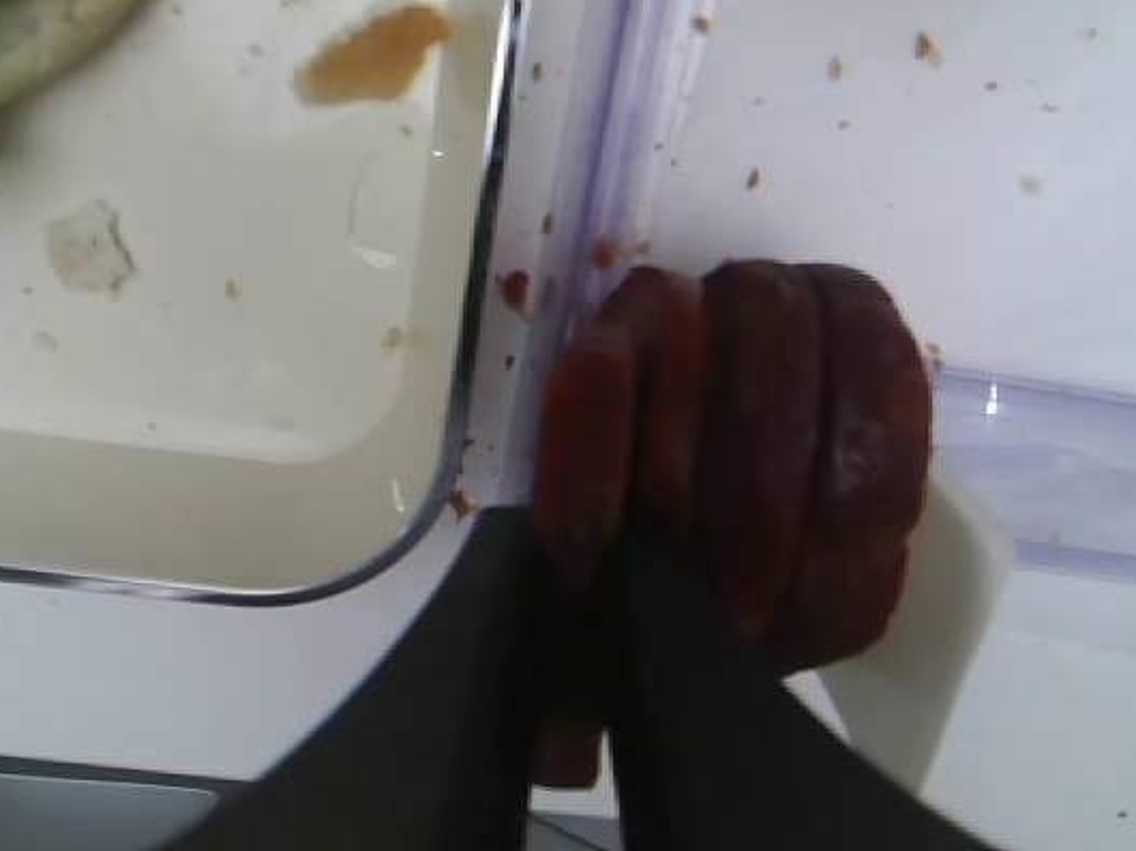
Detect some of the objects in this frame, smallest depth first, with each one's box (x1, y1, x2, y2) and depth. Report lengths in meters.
- white plastic object: [819, 465, 1014, 789], 0.130 m
- orange food piece: [296, 4, 452, 105], 0.149 m

